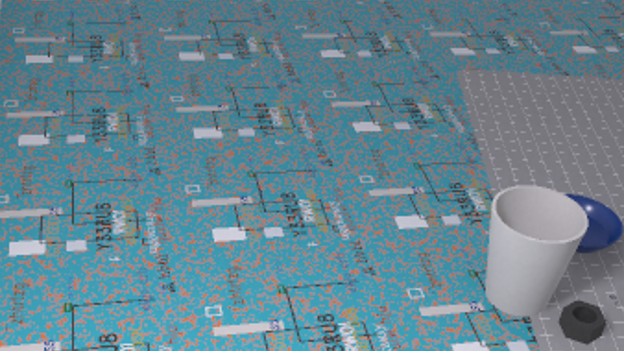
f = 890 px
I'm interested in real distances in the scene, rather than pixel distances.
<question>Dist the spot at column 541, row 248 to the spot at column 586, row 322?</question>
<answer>0.101 meters</answer>
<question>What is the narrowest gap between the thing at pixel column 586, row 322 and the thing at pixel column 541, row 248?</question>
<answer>0.015 meters</answer>
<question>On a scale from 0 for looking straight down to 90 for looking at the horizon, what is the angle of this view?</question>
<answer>56 deg</answer>
